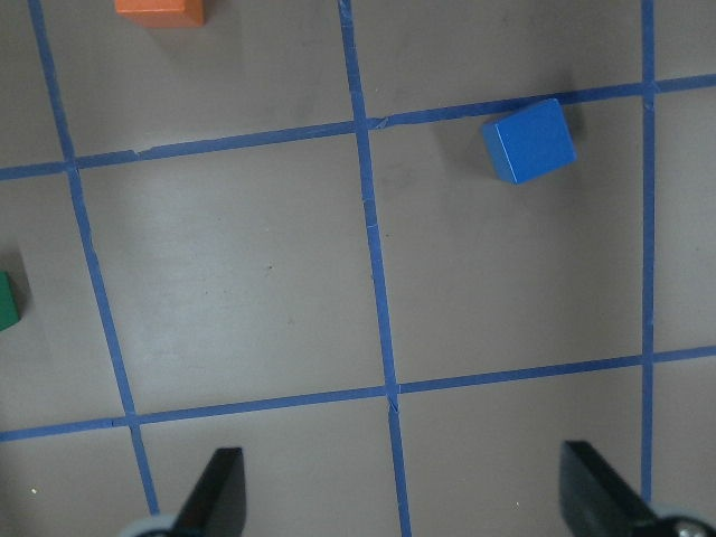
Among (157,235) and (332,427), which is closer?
(157,235)

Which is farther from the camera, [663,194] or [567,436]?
[567,436]

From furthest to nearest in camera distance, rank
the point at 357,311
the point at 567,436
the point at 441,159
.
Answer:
1. the point at 567,436
2. the point at 357,311
3. the point at 441,159

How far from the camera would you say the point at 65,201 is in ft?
1.453

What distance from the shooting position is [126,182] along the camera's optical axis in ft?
1.444

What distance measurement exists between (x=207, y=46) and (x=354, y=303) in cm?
24.6

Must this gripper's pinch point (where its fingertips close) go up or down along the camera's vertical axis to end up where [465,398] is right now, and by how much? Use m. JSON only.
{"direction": "down", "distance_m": 0.066}

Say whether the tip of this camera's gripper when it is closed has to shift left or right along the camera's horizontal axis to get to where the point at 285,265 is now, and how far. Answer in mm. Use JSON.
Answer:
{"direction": "left", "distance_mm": 81}

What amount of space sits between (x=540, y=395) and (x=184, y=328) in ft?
1.105

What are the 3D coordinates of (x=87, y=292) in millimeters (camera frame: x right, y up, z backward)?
(-247, -25, -461)

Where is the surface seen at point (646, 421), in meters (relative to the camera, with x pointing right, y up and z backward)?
(0.270, -0.150, -0.494)

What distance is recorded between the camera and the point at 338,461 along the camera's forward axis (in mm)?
501

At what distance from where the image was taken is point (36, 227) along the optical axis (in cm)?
44.8

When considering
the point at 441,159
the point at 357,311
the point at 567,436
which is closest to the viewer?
the point at 441,159

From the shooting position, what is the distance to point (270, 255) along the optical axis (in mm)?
455

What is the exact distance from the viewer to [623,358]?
18.88 inches

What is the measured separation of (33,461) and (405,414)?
364 mm

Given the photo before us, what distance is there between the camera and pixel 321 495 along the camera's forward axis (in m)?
0.510

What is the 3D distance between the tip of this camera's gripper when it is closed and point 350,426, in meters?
0.347

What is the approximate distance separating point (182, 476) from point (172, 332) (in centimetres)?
14.8

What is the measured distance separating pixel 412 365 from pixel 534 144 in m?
0.221

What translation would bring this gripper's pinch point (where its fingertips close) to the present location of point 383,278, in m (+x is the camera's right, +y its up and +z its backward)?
(0.006, 0.048, -0.301)

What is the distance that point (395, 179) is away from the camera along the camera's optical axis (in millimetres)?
441

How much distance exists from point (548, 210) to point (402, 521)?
13.19 inches

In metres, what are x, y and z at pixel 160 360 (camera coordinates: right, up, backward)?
(-0.188, -0.088, -0.476)

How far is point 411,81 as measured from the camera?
42.3 centimetres

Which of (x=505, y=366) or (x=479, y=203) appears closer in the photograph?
(x=479, y=203)
